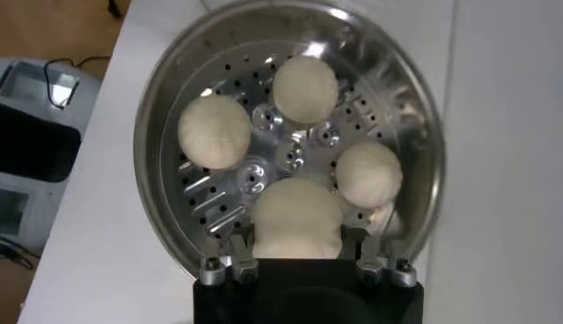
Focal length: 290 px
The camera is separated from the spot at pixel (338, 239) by twenty-three centimetres.
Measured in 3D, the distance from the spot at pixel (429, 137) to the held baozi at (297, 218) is seventeen centimetres.
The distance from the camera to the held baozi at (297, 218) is twenty-three centimetres.
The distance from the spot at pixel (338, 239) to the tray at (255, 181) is twelve centimetres.
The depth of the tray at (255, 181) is thirty-two centimetres.
